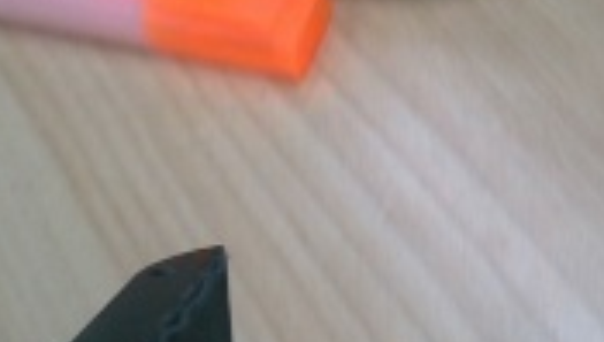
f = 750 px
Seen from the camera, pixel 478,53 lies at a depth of 17.8 centimetres.
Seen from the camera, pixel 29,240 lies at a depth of 17.8 centimetres.
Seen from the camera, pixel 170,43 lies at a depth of 18.8 centimetres.
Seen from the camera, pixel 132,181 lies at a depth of 18.0 centimetres.
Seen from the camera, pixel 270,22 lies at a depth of 17.9 centimetres.
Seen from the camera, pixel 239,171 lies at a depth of 17.5 centimetres.
